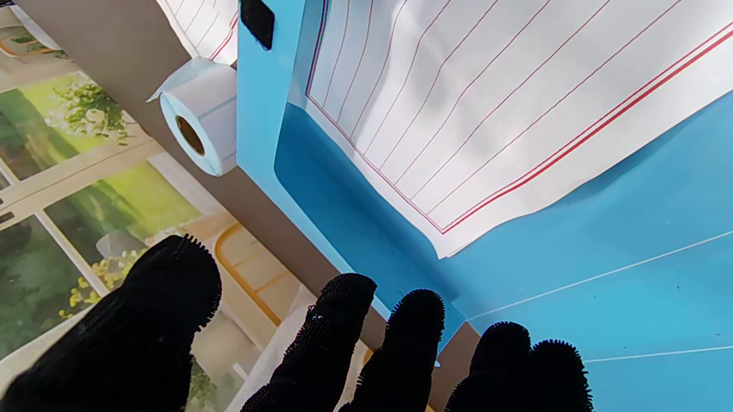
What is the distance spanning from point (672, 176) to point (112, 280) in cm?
58.2

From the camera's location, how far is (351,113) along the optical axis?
10.66 inches

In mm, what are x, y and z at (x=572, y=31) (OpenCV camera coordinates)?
(81, -68, 159)

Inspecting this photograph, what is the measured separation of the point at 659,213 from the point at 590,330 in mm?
101

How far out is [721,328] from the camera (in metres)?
0.188

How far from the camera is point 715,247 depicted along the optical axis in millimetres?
170

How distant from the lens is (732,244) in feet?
0.542

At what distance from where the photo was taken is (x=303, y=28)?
181 millimetres

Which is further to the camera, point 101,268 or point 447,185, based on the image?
point 101,268

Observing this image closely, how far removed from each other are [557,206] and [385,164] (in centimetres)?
11.4

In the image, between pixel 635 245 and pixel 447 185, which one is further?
pixel 447 185

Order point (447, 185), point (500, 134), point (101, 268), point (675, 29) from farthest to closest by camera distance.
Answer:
point (101, 268)
point (447, 185)
point (500, 134)
point (675, 29)

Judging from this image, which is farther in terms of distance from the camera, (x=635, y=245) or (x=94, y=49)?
(x=94, y=49)

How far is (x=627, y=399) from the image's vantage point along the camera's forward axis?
25.5 centimetres

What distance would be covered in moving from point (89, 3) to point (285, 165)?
442 millimetres

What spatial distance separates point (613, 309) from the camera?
223mm

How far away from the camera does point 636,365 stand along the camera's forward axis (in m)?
0.235

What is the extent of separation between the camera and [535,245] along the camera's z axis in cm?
23.5

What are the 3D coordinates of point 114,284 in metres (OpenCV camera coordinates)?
(-0.340, 0.105, 0.486)

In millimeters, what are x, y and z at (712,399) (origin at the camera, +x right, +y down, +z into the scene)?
(190, 107, 213)

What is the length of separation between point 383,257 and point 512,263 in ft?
0.314

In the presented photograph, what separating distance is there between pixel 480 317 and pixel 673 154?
19.1cm

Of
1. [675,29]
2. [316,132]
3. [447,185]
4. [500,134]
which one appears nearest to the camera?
[675,29]
